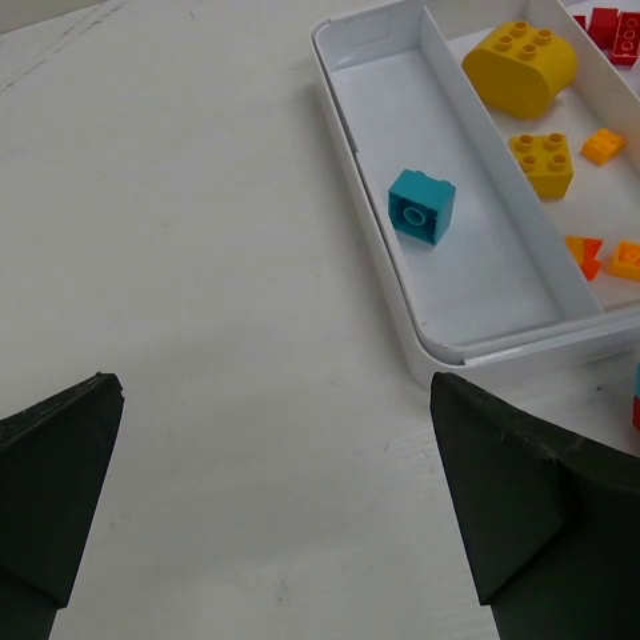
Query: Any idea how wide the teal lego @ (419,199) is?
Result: ~3.7 centimetres
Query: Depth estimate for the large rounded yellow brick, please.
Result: ~31.0 centimetres
